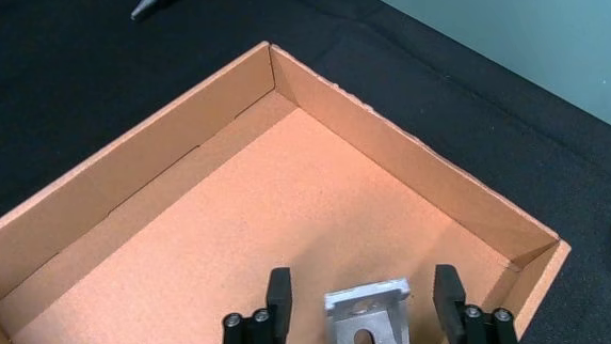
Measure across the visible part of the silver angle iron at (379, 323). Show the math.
Physical size ≈ 3.5 cm
Endpoints: (328, 326), (408, 322)
Apparent size = √((408 − 328)² + (326 − 322)²) = 80 px
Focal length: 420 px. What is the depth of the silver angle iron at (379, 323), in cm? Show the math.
Depth = focal length × physical size / apparent size = 420 × 3.5 / 80 = 18.4 cm
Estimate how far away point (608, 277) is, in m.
0.222
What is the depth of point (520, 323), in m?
0.169
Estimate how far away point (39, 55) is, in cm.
30.5
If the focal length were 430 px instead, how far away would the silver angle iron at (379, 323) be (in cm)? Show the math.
Depth = focal length × physical size / apparent size = 430 × 3.5 / 80 = 18.8 cm
